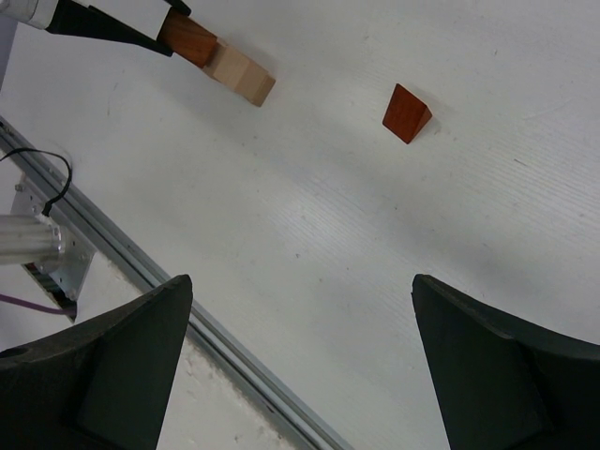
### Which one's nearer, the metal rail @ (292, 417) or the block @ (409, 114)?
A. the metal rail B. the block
B.

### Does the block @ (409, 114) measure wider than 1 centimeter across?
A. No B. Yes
B.

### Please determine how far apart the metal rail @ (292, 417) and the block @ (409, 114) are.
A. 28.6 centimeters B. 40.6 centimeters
A.

